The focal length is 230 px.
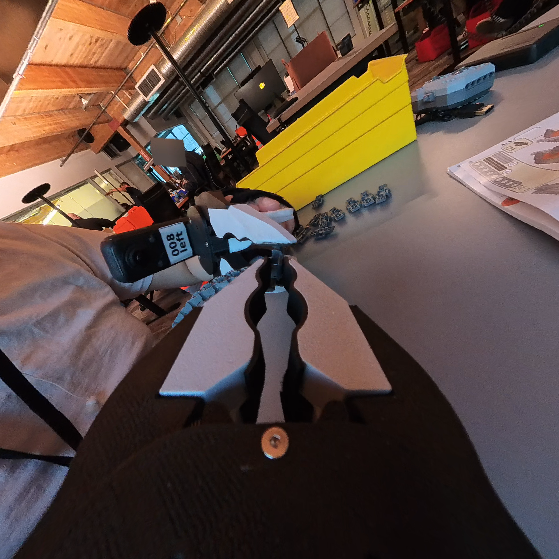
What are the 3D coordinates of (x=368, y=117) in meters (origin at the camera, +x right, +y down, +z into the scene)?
(0.123, -0.225, 0.325)

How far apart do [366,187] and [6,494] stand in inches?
19.71

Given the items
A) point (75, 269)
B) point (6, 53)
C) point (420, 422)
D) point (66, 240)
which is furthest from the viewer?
point (6, 53)

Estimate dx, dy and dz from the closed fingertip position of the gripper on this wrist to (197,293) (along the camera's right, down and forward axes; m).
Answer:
(-0.057, 0.023, 0.014)

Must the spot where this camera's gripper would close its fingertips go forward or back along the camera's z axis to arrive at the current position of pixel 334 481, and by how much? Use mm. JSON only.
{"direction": "back", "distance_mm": 109}

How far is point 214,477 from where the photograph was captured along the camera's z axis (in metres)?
0.045

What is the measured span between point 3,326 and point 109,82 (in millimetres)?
6663

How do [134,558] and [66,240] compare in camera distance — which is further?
[66,240]

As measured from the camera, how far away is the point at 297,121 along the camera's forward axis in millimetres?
506

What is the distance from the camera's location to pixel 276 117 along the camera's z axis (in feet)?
4.961

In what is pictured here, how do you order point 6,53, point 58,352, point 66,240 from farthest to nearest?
point 6,53 → point 66,240 → point 58,352

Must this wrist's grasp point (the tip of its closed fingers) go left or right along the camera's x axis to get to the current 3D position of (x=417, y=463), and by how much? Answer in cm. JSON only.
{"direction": "right", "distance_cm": 2.9}

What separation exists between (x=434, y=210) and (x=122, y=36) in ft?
20.285

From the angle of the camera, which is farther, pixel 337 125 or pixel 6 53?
pixel 6 53

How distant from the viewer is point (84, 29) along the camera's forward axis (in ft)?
11.017

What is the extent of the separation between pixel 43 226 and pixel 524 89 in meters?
0.649

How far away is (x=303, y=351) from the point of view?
75 millimetres

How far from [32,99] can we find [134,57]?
7.353 feet

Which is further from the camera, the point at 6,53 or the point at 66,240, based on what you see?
the point at 6,53

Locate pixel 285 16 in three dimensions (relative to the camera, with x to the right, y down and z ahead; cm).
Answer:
(10.2, -448.1, 399.5)

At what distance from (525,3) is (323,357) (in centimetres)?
373.1

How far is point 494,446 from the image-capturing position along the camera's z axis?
4.11 inches

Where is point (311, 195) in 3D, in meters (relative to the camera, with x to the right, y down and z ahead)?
(0.056, -0.147, 0.411)

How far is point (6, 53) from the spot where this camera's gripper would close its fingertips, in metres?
4.288

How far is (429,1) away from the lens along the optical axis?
8.804 feet

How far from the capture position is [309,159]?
0.366 metres

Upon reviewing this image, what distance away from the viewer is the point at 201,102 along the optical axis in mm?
2148
